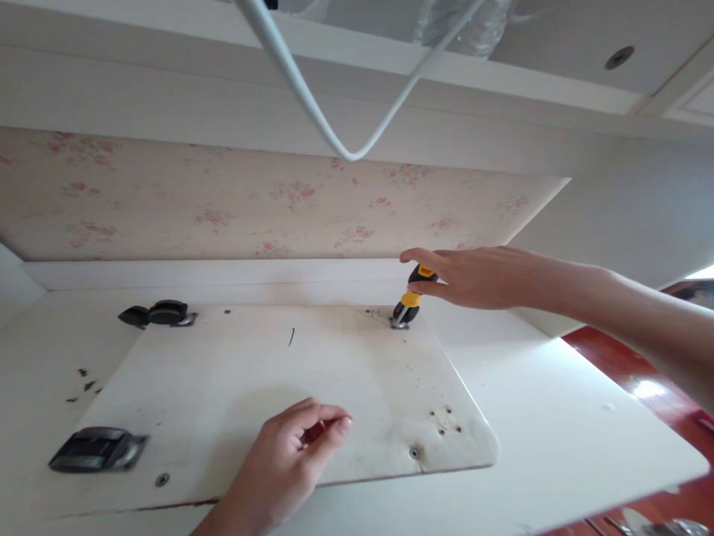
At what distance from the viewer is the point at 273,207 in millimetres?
470

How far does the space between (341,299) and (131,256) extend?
52.5 centimetres

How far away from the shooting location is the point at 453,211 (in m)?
0.617

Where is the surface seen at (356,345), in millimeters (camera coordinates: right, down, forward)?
(-2, 171, 389)

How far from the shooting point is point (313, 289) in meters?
0.595

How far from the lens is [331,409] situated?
0.793 feet

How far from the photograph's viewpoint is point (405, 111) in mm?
361

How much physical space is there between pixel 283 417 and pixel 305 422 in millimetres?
23

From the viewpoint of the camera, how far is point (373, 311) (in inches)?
18.31

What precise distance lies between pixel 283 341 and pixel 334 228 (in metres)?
0.350

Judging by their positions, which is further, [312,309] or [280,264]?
[280,264]

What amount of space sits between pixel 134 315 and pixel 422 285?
22.30 inches

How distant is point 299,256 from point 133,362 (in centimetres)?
41.4

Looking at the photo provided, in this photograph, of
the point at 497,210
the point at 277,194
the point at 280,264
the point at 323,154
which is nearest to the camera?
the point at 323,154

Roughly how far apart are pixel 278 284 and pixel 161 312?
0.870ft

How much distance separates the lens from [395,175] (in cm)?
48.4

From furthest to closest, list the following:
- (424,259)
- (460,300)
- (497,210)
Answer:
(497,210) > (424,259) > (460,300)

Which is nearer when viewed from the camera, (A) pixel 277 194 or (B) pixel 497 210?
(A) pixel 277 194

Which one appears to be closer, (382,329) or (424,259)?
(424,259)

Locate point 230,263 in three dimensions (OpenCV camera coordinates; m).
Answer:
(-0.325, -0.016, 0.561)

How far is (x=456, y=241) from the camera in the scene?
0.730 meters

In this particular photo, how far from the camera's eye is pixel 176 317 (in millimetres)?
337

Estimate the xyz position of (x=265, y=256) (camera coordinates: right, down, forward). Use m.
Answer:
(-0.241, -0.040, 0.581)
